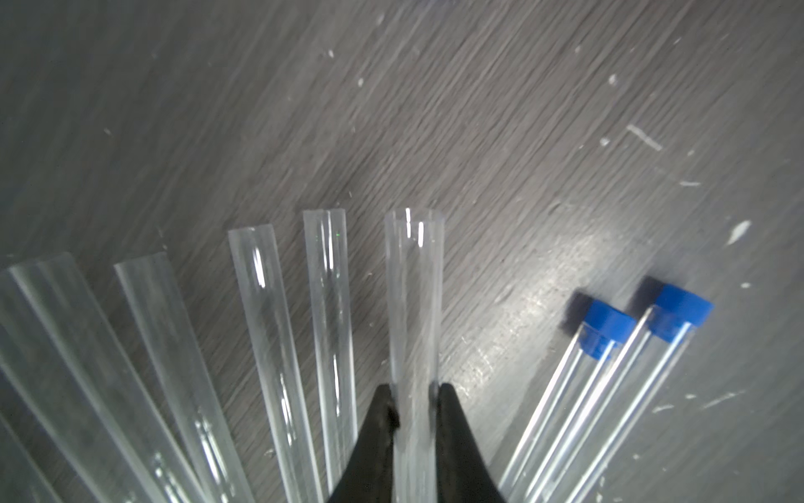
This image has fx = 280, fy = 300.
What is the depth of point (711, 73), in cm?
10.7
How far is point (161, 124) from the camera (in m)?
0.108
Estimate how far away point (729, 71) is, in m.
0.107
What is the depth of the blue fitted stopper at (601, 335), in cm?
11.1
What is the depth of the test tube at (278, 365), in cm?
12.3
